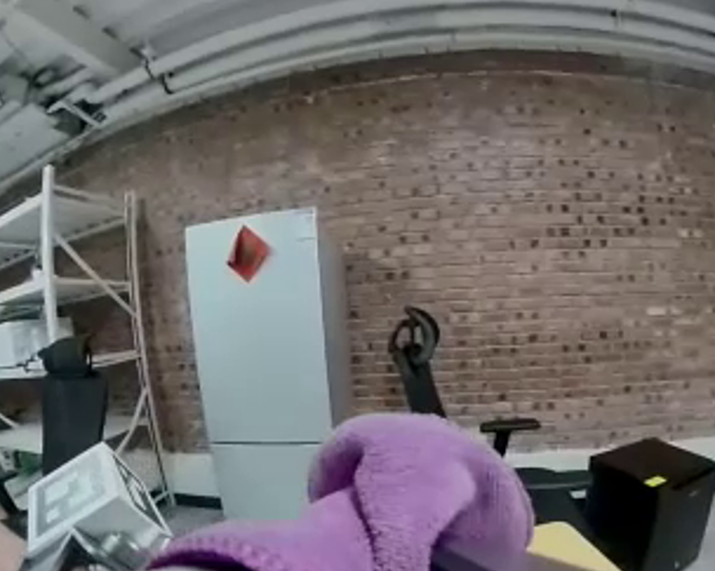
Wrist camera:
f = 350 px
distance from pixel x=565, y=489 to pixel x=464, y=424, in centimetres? 93.7 centimetres
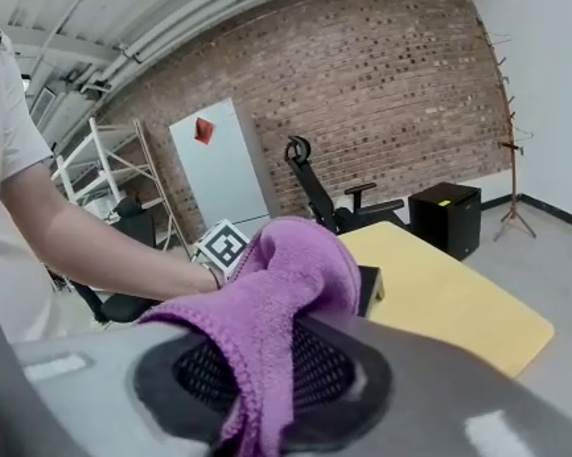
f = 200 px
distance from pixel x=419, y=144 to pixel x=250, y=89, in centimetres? 156.9 centimetres
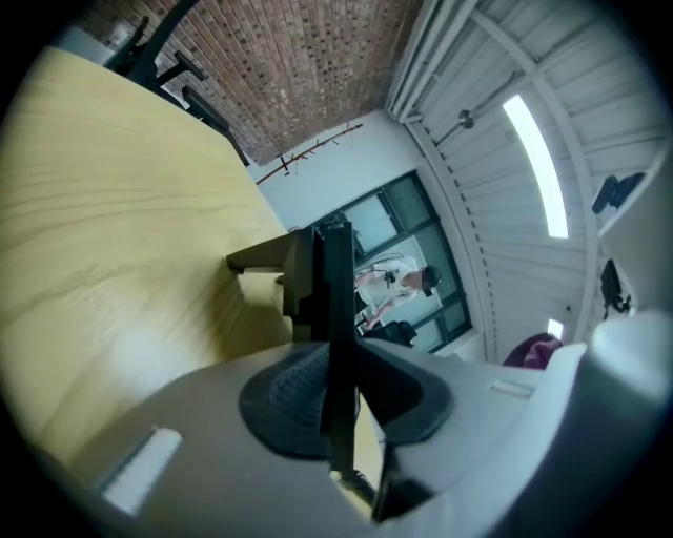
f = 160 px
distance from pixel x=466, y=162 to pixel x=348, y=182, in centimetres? 164.7 centimetres
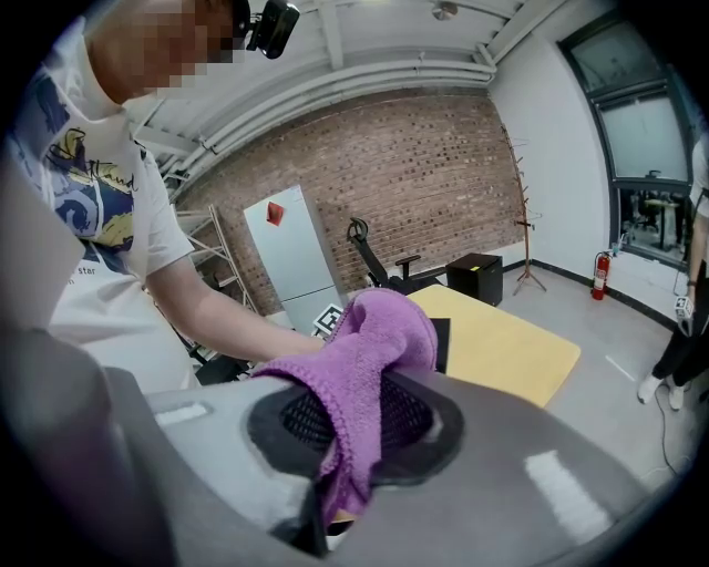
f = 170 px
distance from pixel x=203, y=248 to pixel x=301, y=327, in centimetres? 170.7 centimetres
